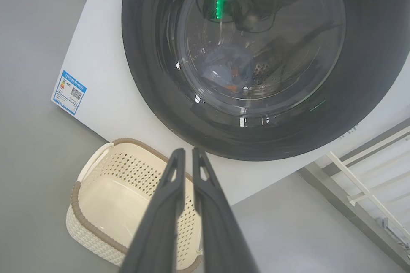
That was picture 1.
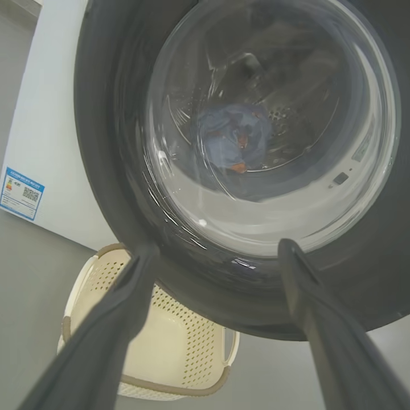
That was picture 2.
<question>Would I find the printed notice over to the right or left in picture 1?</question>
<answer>left</answer>
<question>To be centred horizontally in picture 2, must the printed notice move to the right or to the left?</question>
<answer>right</answer>
